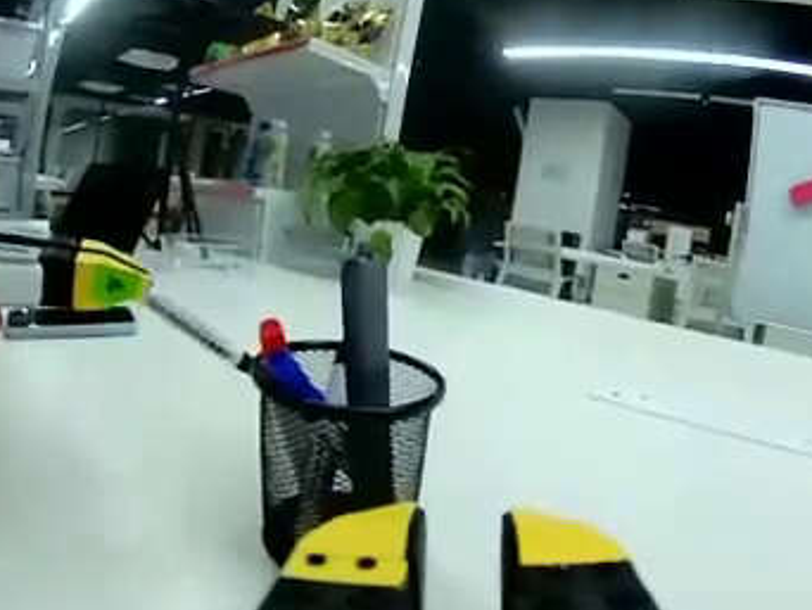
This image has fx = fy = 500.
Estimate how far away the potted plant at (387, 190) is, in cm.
103.2
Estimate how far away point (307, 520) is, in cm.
18.8
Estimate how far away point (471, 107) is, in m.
5.165
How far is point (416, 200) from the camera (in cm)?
99.6
